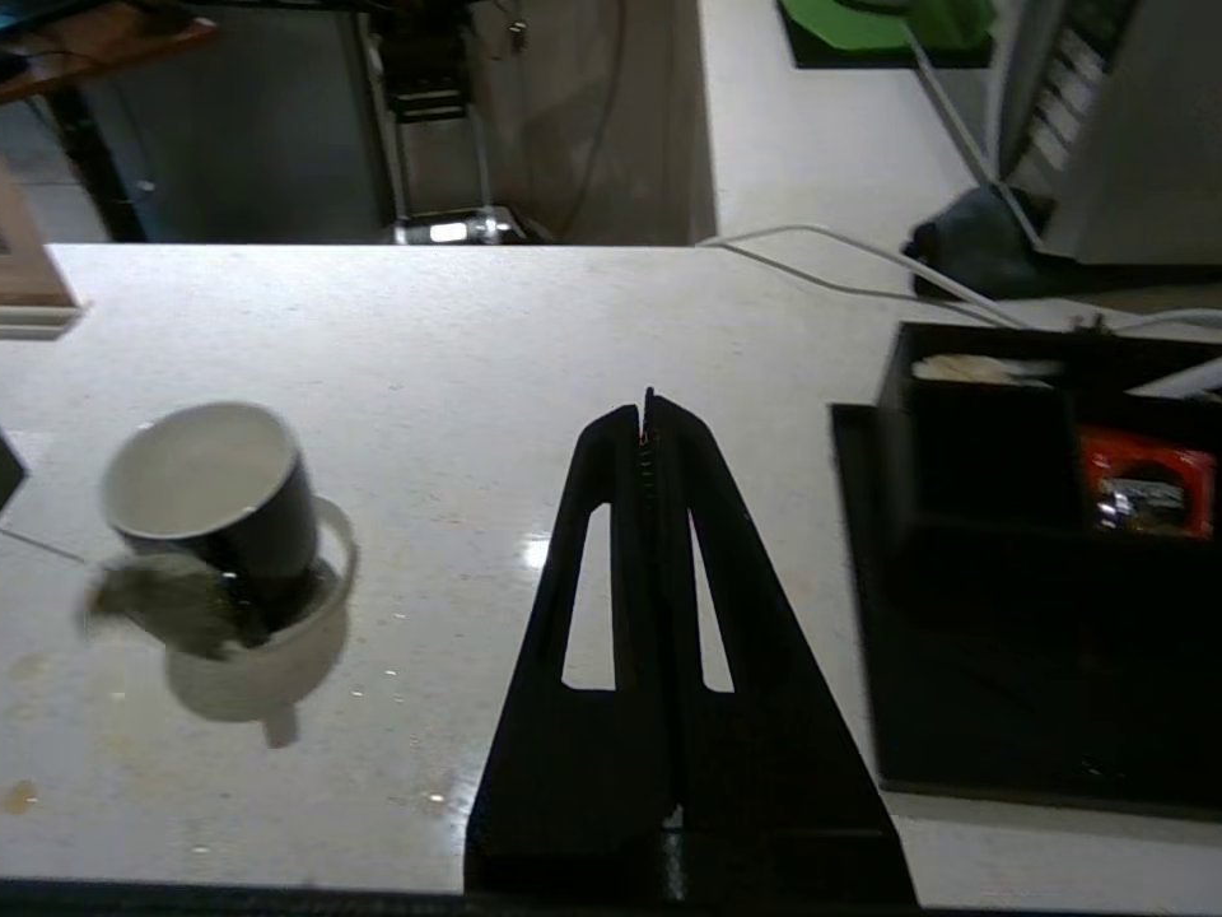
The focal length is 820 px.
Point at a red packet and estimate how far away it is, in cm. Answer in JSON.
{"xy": [1146, 476], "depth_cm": 39.6}
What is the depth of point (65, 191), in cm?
215.9
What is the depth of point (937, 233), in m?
0.602
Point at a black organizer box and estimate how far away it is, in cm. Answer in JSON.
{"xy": [980, 447], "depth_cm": 41.1}
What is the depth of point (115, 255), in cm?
70.4
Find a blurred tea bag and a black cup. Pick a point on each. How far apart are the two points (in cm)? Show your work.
Blurred tea bag: pixel (159, 599), depth ≈ 38.0 cm
Black cup: pixel (210, 502), depth ≈ 36.7 cm
Offset across the image ≈ 5.5 cm
Depth offset = 38.0 - 36.7 = 1.3 cm
Straight-line distance = √(offset across the image² + depth offset²) = √(5.5² + 1.3²) = 5.7 cm
